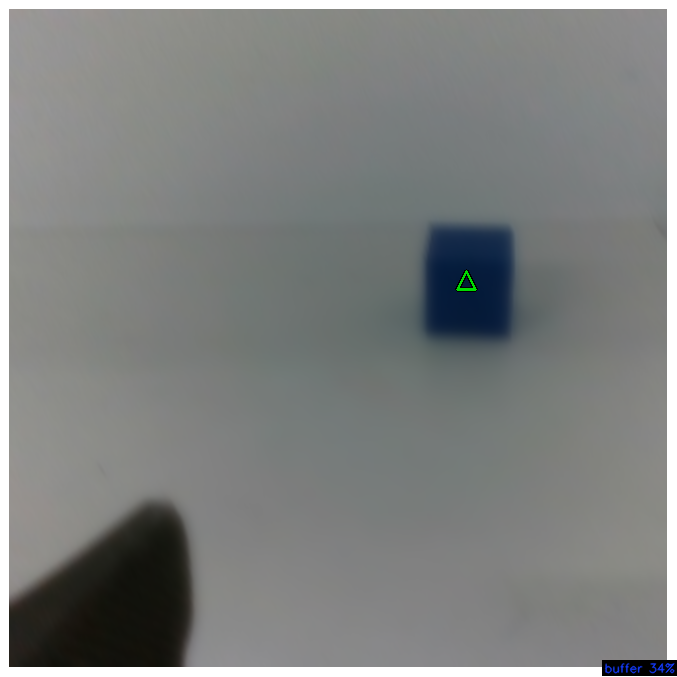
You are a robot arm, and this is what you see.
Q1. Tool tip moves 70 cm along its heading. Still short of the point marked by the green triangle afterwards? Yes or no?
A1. no

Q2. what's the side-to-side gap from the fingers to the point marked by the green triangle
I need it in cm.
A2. right 3.3

